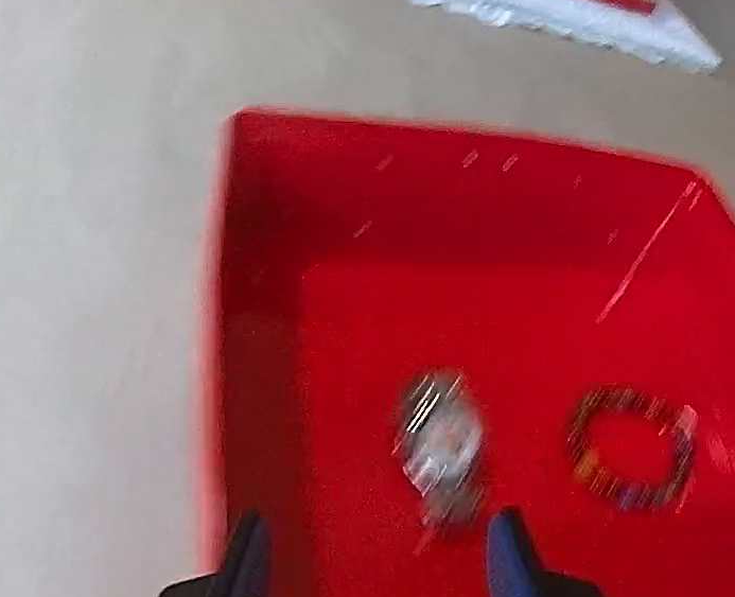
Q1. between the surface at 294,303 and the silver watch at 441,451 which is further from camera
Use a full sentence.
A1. Given the surface at 294,303 and the silver watch at 441,451, the farther one from the lens is the surface at 294,303.

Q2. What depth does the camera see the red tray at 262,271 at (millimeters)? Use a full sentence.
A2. Along the camera's viewing axis, the red tray at 262,271 is 297 mm out.

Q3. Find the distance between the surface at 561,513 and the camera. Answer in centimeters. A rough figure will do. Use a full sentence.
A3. Looking through the camera, the surface at 561,513 is about 24 cm away.

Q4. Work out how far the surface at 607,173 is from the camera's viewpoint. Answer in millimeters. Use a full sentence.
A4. The camera sees the surface at 607,173 at a depth of 310 mm.

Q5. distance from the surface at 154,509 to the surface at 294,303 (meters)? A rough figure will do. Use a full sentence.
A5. The straight-line distance between the surface at 154,509 and the surface at 294,303 is 0.11 m.

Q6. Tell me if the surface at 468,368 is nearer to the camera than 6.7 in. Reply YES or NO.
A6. NO

